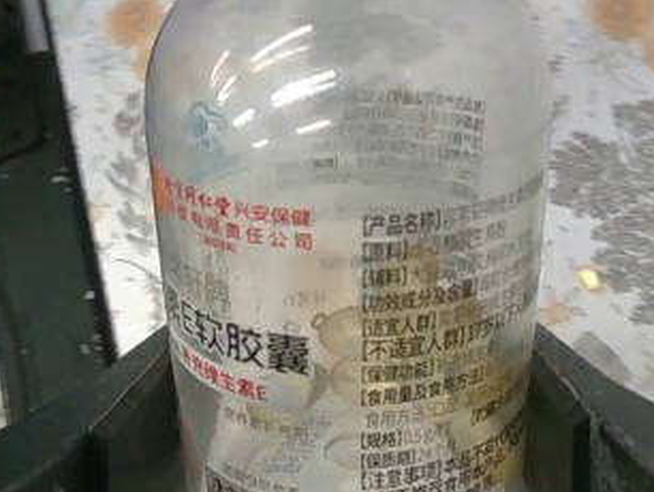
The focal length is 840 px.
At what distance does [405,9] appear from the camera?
87 millimetres

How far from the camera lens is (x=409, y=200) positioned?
0.090 m

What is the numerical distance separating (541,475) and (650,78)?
40.2 cm

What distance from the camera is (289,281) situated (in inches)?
3.64

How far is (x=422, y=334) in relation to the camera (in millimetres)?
95

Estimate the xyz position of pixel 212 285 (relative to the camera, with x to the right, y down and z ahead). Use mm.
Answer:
(-13, 4, 97)

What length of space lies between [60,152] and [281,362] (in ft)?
1.490

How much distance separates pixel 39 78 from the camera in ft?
1.762

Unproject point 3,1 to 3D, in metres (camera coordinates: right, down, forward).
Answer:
(-0.212, -0.160, 0.550)

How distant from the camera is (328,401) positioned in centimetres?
9.7

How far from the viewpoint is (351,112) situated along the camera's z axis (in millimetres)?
87

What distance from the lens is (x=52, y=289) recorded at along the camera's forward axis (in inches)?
19.11

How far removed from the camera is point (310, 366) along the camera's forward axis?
0.314 feet

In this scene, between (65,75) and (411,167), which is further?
(65,75)

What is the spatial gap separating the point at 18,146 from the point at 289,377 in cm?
46.5

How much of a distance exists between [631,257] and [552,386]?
347 millimetres

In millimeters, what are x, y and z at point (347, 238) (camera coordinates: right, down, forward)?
(2, -1, 90)

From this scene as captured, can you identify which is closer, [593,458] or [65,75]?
[593,458]

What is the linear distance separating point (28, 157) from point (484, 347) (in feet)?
1.538

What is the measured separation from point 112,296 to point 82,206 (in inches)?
2.49
